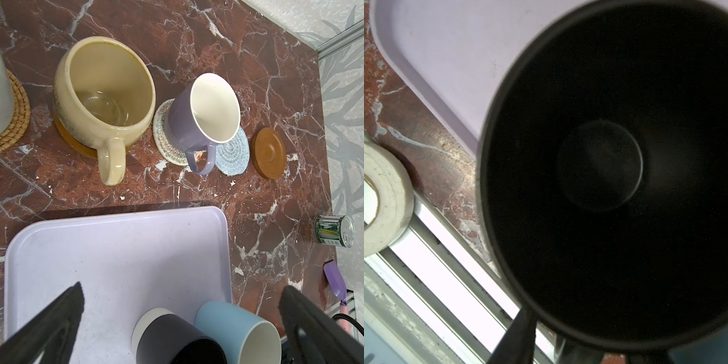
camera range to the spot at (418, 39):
16.0 centimetres.
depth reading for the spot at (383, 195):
16.5 centimetres.
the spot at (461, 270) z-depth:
17.9 centimetres.
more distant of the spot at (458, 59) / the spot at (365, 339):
The spot at (365, 339).
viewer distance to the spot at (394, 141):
17.3 centimetres.
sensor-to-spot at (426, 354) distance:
18.6 centimetres.
